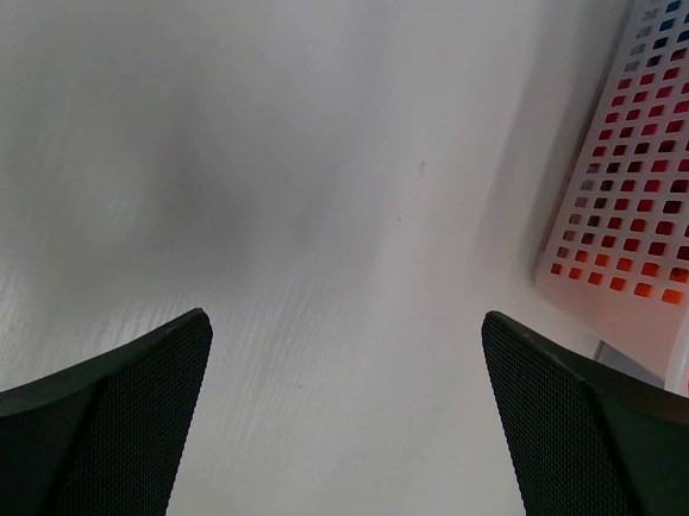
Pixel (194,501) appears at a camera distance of 20.2 cm.
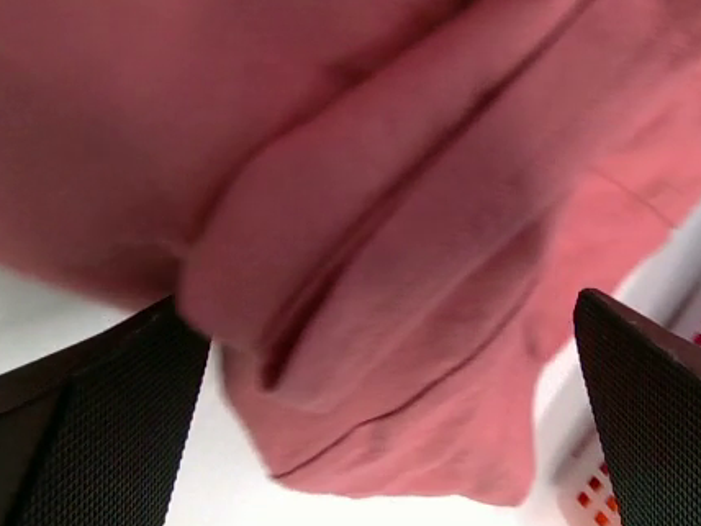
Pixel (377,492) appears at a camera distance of 21.1 cm.
